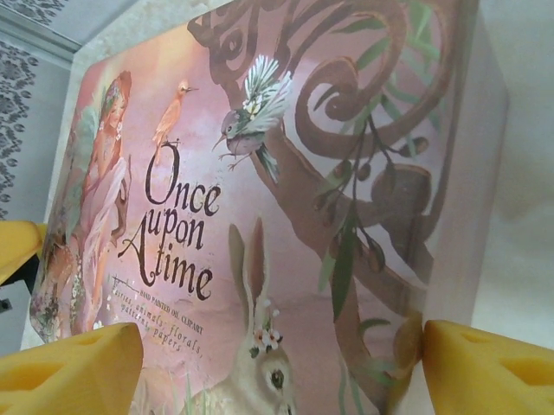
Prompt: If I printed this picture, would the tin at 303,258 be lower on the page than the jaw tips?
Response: No.

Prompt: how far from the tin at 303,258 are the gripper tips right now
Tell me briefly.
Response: Distance from the claw tips to the tin at 303,258 is estimated at 25 mm.

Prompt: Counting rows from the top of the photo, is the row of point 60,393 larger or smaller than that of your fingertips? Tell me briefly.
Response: The row number is larger for point 60,393.

